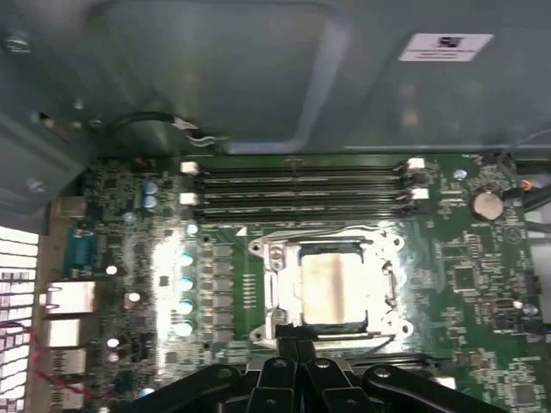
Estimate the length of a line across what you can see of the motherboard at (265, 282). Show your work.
Actual span ≈ 30.6 cm
Opposite edges: (52, 283), (537, 282)
Span in the image = √((537 − 52)² + (283 − 282)²) = 485 px
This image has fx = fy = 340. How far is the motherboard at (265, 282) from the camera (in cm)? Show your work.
Depth = focal length × actual span ÷ span in the image = 340 × 30.6 ÷ 485 = 21.5 cm
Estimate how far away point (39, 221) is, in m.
0.184
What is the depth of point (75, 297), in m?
0.186
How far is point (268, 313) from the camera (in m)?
0.215
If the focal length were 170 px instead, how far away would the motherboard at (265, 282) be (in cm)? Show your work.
Depth = focal length × actual span ÷ span in the image = 170 × 30.6 ÷ 485 = 10.7 cm
